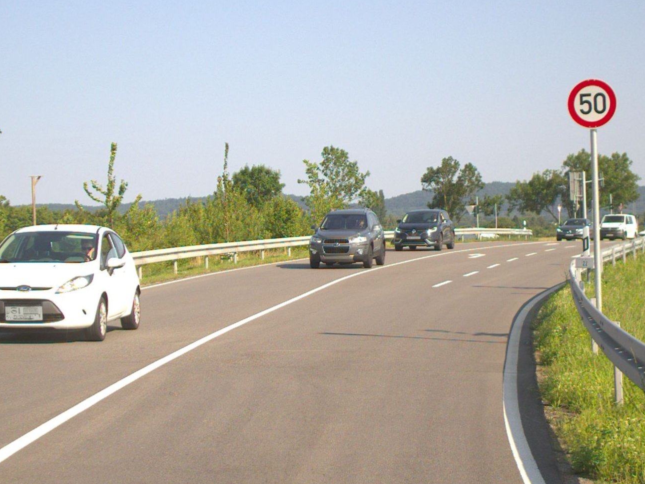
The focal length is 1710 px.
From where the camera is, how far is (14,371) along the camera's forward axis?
54.8ft

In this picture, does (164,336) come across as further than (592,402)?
Yes

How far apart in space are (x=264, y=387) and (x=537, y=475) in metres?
5.36

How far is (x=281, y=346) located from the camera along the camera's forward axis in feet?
66.1

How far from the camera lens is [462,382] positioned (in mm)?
16300

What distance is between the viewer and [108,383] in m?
15.7

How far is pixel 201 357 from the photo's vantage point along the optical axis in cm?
1840

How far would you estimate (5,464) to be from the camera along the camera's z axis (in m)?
10.5

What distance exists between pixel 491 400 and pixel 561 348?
16.5ft

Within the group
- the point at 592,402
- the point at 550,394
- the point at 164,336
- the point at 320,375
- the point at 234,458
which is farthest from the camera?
the point at 164,336

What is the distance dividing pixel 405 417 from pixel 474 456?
217 cm

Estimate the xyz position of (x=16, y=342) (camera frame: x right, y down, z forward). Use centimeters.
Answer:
(-366, 120, 2038)

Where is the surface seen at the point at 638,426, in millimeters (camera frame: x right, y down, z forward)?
(2217, 1283, 12080)

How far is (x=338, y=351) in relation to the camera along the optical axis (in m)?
19.5

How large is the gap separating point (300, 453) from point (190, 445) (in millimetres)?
848

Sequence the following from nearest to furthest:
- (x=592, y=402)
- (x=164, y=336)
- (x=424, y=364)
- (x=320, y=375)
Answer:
(x=592, y=402)
(x=320, y=375)
(x=424, y=364)
(x=164, y=336)

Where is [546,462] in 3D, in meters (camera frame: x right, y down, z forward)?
(1.43, 1.39, 10.93)

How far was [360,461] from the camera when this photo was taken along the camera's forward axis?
10839 millimetres

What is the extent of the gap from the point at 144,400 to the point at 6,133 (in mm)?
26753

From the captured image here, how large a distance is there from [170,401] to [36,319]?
24.8 ft

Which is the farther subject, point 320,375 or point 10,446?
point 320,375

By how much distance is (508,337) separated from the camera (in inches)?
873

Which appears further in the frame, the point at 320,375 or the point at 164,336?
the point at 164,336
